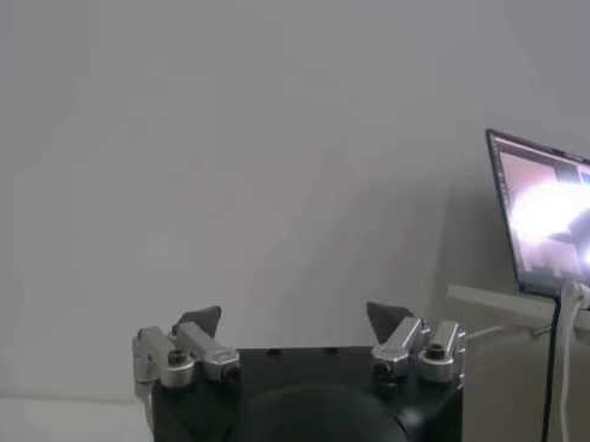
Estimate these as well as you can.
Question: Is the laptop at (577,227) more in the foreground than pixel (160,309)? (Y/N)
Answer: N

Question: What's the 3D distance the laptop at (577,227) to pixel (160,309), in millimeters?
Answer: around 636 millimeters

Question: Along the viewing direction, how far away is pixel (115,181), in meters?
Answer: around 0.53 meters

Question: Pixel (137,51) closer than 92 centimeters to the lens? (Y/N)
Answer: Y

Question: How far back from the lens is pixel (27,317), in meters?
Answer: around 0.48 meters

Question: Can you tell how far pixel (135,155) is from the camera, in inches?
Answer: around 21 inches

